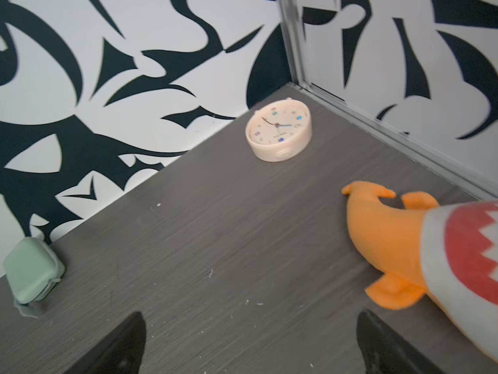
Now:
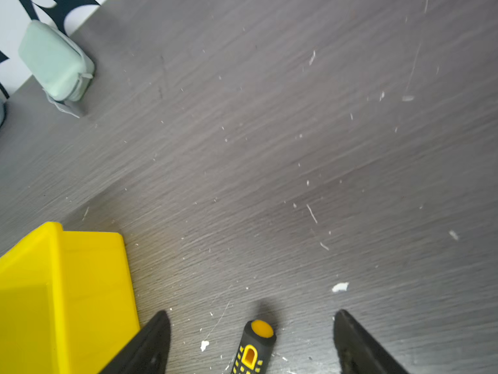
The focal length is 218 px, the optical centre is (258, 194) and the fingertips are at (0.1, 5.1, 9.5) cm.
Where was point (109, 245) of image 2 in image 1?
out of view
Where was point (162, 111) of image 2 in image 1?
[110, 310]
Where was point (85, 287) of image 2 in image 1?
out of view
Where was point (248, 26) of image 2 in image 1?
[176, 248]
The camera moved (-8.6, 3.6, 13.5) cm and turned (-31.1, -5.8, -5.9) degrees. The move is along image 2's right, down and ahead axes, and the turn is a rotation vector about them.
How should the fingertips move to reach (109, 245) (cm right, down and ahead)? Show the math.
Match in image 1: out of view, so can't triangulate
Estimated depth ≈ 24.4 cm
Right of the camera ≈ -16.7 cm
Down from the camera ≈ 5.3 cm
From the fingertips = (right, down, depth) - fingertips = (-16.7, 5.3, 24.4) - (0.1, 5.1, 9.5) = (-16.8, 0.2, 14.9) cm
Would closing now pinch that exact spot? no
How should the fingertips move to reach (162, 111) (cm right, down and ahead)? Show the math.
Match in image 1: (110, 310)
Lens distortion: small, but non-square pixels can throw off triangulation
Estimated depth ≈ 26.9 cm
Right of the camera ≈ -11.8 cm
Down from the camera ≈ -9.6 cm
From the fingertips = (right, down, depth) - fingertips = (-11.8, -9.6, 26.9) - (0.1, 5.1, 9.5) = (-11.9, -14.7, 17.4) cm
Would closing now pinch that exact spot? no
